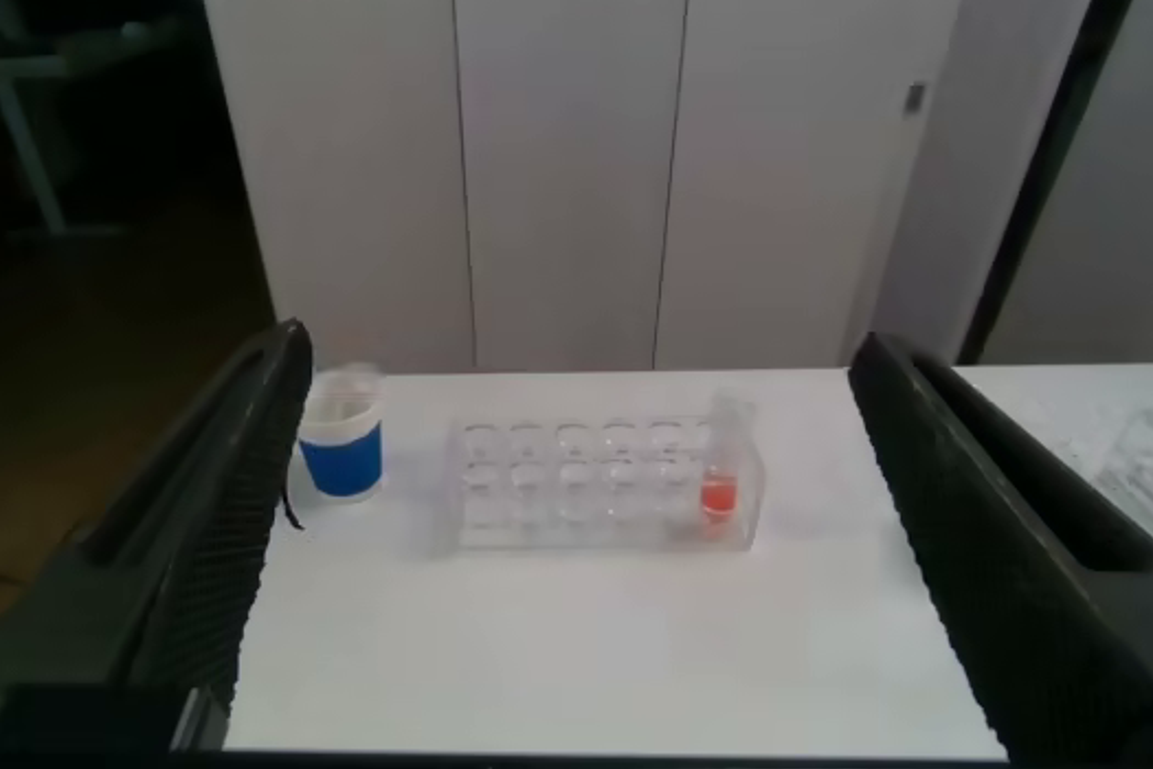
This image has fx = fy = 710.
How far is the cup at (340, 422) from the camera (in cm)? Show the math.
Real size: about 10.6 cm
Endpoints: (340, 370), (340, 497)
Apparent size = 497 - 370 = 127 px
Distance from the camera = focal length * real size / apparent size = 710 * 10.6 / 127 = 59.3 cm
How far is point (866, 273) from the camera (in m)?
1.189
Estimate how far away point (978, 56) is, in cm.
114.2
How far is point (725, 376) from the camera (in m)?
0.734
